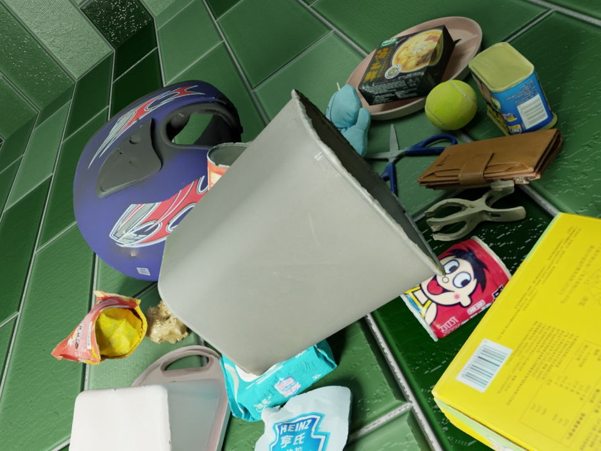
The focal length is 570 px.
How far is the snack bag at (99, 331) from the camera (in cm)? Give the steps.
Endpoints: (52, 355), (139, 300)
True span ≈ 15.9 cm
Apparent span = √((139 - 52)² + (355 - 300)²) = 103 px
Distance = focal length · true span / apparent span = 570 · 15.9 / 103 = 88.0 cm
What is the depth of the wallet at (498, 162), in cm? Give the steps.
Endpoints: (417, 178), (557, 154)
True span ≈ 16.3 cm
Apparent span = √((557 - 417)² + (178 - 154)²) = 142 px
Distance = focal length · true span / apparent span = 570 · 16.3 / 142 = 65.4 cm
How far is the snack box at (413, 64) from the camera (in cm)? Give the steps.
Endpoints: (360, 80), (450, 57)
True span ≈ 14.0 cm
Apparent span = √((450 - 360)² + (80 - 57)²) = 93 px
Distance = focal length · true span / apparent span = 570 · 14.0 / 93 = 85.8 cm
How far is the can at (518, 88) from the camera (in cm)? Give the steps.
Endpoints: (490, 46), (530, 132)
True span ≈ 11.4 cm
Apparent span = √((530 - 490)² + (132 - 46)²) = 95 px
Distance = focal length · true span / apparent span = 570 · 11.4 / 95 = 68.4 cm
